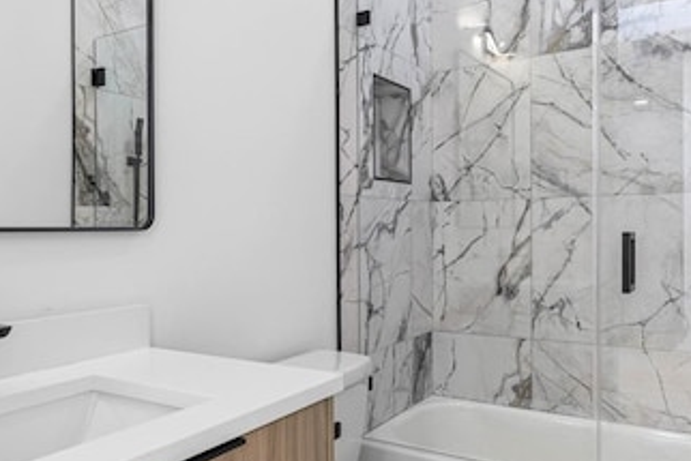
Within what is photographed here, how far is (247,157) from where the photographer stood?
185 cm

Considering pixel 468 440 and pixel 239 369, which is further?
pixel 468 440

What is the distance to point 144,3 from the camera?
1.47 metres

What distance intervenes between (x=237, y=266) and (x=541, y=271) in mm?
1251

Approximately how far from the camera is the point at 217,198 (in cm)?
172

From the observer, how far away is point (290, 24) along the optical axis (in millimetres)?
2045

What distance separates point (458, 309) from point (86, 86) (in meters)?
1.82

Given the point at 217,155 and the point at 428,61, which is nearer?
the point at 217,155

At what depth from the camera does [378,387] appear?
98.9 inches

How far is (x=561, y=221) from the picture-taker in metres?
2.44

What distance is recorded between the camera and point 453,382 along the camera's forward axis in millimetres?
2749

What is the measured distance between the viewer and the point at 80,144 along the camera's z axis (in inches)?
52.6

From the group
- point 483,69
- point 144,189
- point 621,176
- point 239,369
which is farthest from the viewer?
point 483,69

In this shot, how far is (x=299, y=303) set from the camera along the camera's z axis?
6.84 ft

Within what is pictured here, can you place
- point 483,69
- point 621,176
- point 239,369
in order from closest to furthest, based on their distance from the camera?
point 239,369 < point 621,176 < point 483,69

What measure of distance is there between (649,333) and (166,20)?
1.75m

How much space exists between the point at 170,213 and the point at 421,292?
1443 mm

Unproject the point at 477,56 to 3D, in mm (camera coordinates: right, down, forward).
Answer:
(504, -674, 2640)

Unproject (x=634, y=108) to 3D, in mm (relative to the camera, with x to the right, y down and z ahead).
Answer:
(907, -389, 2195)

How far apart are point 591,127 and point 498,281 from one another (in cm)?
68

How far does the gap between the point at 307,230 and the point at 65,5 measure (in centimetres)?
104

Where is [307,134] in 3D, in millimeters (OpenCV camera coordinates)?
(-123, -307, 2135)

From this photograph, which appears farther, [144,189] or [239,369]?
[144,189]
